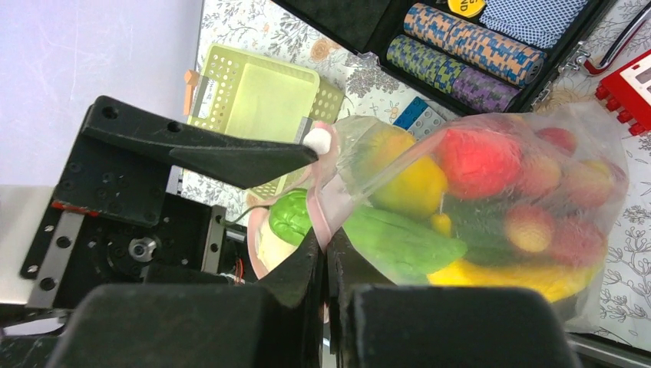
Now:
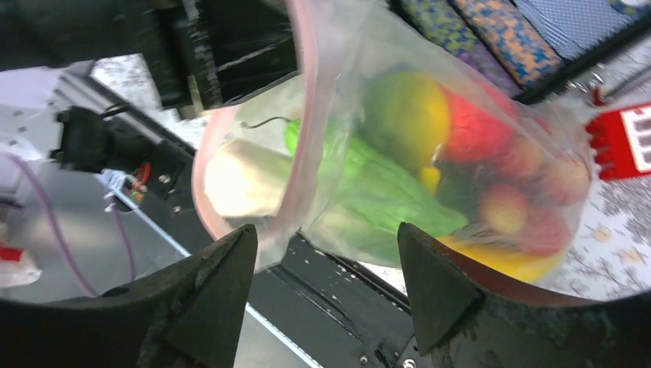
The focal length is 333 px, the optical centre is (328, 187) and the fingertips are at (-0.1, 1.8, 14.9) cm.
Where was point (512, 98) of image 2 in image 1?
[511, 113]
